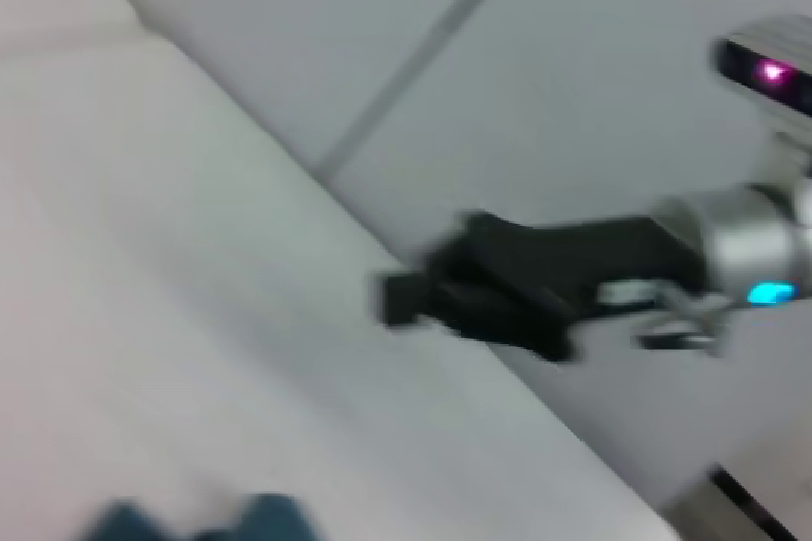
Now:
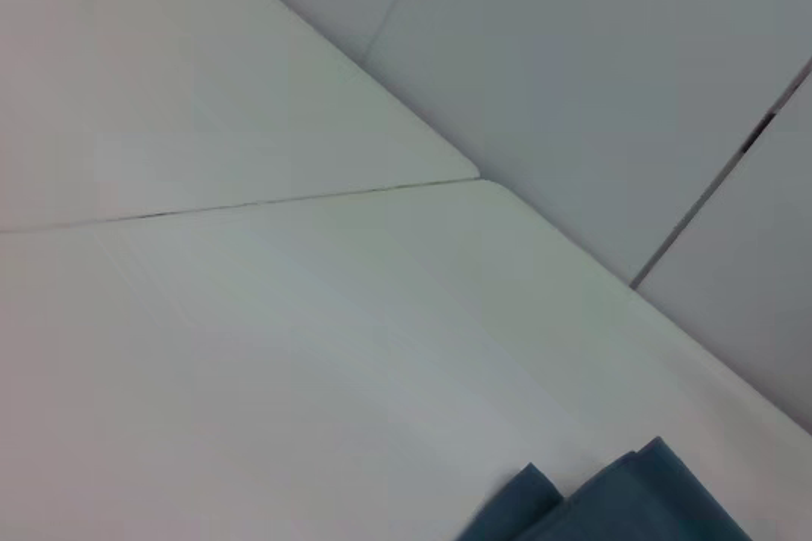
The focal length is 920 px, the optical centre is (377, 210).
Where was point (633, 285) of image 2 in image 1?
[318, 173]
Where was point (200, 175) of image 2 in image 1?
out of view
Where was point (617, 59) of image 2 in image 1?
out of view
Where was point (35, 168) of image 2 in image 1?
out of view
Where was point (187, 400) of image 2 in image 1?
out of view
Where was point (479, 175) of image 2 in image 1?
[143, 21]
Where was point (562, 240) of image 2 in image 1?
[239, 115]
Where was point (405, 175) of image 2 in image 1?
[22, 27]
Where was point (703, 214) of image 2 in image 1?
[398, 99]
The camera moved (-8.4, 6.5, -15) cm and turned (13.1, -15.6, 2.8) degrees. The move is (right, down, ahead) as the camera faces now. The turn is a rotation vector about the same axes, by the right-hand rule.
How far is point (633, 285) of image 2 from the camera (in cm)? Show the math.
Same point in image 1: (318, 173)
Lens distortion: small
Corrected for the turn = (318, 173) rotated by (-13.1, 15.6, -2.8) degrees = (577, 385)
Shift in y = 385 - 285 = 100 px
Pixels from centre = 385 - 210 = 175 px
Depth = (focal length × move down - pixels from centre × move ahead) / shift = (920 × 6.5 - 175 × (-15)) / 100 = (5980 - (-2625)) / 100 = 8605 / 100 = 86.0 cm
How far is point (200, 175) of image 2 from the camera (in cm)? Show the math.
Same point in image 1: out of view, so can't triangulate
Estimated depth ≈ 61.4 cm
